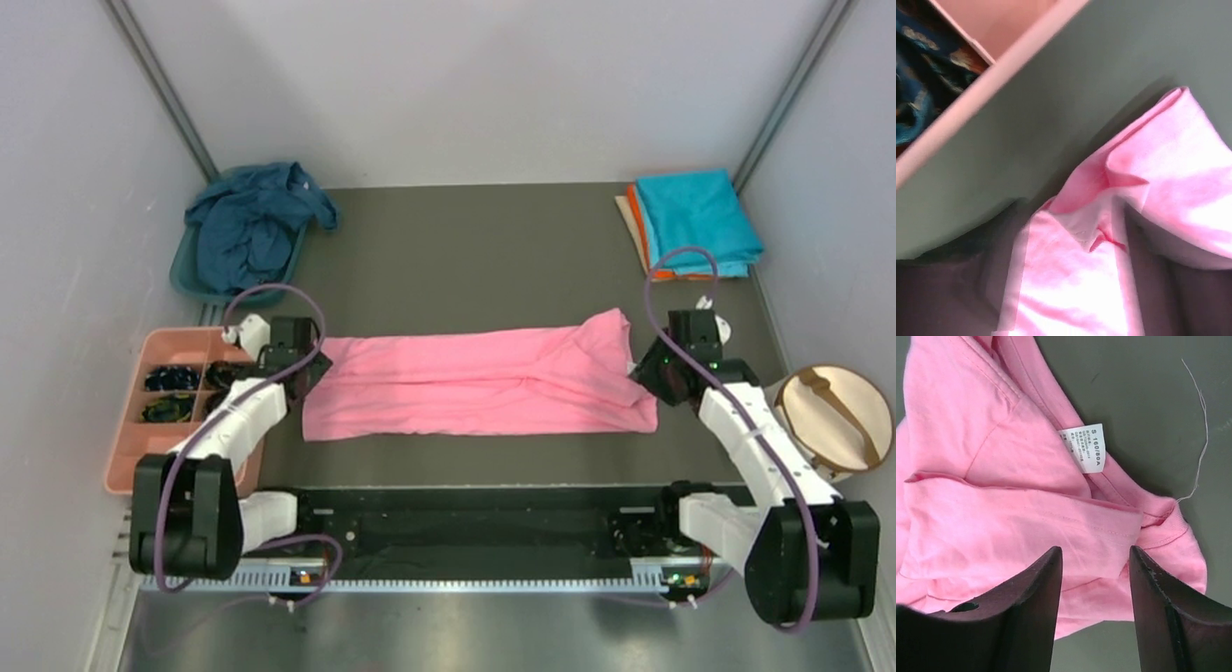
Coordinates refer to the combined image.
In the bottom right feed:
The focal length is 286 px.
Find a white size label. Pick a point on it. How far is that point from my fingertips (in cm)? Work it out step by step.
Where the fingertips would meet: pixel (1095, 551), depth ≈ 14.9 cm
White size label: pixel (1086, 447), depth ≈ 18.6 cm
Ahead = object depth − fingertip depth = 18.6 − 14.9 = 3.7 cm
Right of the fingertips ≈ -0.7 cm
Down from the fingertips ≈ -6.3 cm
Straight-line distance = √(ahead² + right² + down²) = √(3.7² + (-0.7)² + (-6.3)²) = 7.3 cm
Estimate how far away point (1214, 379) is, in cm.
15.8
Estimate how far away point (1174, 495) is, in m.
0.186
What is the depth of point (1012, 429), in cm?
18.4
